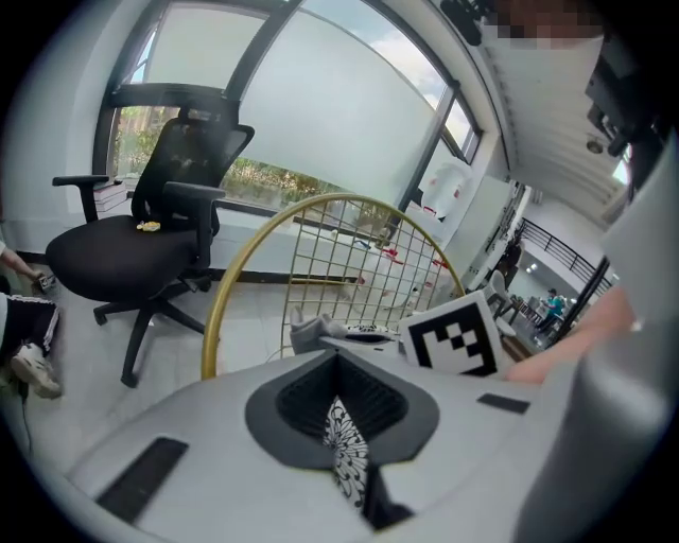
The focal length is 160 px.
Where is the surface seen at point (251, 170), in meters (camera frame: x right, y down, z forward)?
(-0.594, -0.712, 0.934)

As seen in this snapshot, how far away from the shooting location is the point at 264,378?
0.211 ft

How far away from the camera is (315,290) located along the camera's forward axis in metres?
1.262

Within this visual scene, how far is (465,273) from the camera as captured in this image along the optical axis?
1765mm

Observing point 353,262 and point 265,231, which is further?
point 353,262

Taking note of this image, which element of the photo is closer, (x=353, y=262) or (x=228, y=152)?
(x=228, y=152)

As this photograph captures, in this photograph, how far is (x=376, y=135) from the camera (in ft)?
3.590

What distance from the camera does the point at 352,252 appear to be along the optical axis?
4.125 feet

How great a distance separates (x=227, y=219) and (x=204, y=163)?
34.5cm

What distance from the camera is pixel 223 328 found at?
66.1cm

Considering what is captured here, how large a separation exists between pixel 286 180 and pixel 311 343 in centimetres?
123.1

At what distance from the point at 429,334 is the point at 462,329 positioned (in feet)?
0.074

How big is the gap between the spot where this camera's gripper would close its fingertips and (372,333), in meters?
0.100

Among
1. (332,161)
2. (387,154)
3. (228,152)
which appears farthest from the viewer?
(387,154)

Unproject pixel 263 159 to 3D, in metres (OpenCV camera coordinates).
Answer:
(-0.503, -0.772, 0.912)

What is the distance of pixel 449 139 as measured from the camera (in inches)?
52.16

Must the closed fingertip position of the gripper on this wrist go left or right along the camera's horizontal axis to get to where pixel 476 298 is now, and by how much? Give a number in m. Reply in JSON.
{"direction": "right", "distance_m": 0.085}

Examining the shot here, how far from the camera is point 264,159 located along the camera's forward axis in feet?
3.000

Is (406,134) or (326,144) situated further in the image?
(406,134)

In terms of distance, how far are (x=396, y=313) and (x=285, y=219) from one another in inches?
55.16

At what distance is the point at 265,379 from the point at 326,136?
139.1cm

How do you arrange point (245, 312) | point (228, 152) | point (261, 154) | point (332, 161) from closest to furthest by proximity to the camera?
point (228, 152)
point (245, 312)
point (261, 154)
point (332, 161)

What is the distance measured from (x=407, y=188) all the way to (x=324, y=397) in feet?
6.216

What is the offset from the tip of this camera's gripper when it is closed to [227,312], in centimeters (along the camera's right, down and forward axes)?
(-59.4, 16.5, 63.8)

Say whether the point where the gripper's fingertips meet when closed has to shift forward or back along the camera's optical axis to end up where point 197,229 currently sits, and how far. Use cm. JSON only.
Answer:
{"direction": "forward", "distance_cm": 26.0}

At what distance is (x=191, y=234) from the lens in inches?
16.28

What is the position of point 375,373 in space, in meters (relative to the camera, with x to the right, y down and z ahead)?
(0.019, 0.052, 0.072)
